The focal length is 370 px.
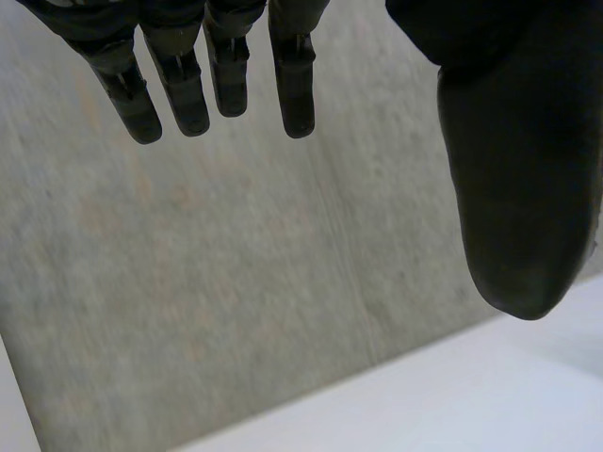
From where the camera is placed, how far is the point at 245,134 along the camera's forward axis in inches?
25.63

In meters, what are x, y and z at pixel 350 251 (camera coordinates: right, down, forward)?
(0.089, 0.042, 0.690)

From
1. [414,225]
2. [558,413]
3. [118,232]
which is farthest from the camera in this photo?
[414,225]

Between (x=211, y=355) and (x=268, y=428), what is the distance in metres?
0.15

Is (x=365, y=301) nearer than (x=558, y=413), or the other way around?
(x=558, y=413)

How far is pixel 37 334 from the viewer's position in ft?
1.91

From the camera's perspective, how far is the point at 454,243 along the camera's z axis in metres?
0.74

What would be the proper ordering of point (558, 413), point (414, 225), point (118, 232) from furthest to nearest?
point (414, 225), point (118, 232), point (558, 413)

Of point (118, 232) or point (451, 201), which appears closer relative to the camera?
point (118, 232)

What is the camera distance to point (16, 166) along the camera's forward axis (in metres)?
0.58

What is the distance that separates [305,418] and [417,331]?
272 millimetres

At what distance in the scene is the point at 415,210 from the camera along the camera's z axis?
0.72m

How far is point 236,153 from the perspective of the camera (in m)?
0.65

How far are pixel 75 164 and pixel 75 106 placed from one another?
93 millimetres

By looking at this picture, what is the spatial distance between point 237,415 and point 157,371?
0.522 ft

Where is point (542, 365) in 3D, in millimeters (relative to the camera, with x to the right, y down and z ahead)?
(359, 205, 548)

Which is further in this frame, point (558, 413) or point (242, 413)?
point (242, 413)

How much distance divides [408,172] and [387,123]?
10.2 cm

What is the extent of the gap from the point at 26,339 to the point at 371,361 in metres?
0.58

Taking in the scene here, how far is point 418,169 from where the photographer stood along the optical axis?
72.1cm

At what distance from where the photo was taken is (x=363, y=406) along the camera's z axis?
1.924ft

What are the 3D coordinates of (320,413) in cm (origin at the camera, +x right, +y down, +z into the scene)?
(3.0, 30.3, 60.3)

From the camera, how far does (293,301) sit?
2.189 ft
